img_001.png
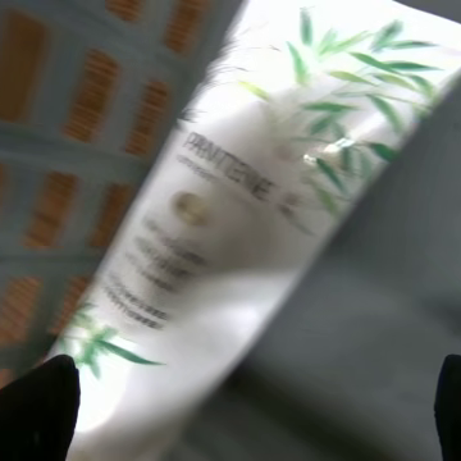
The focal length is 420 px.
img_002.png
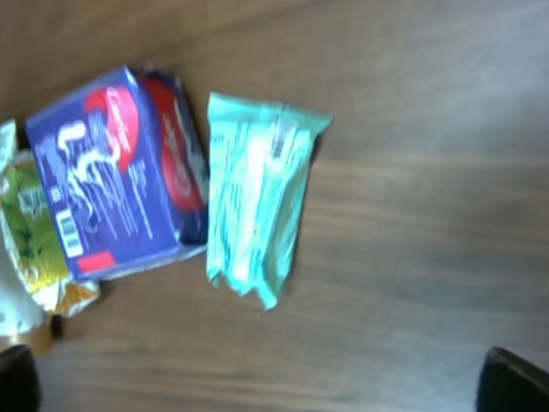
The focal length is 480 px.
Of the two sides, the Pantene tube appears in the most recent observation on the left.
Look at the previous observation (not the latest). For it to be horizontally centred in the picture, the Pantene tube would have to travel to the left.
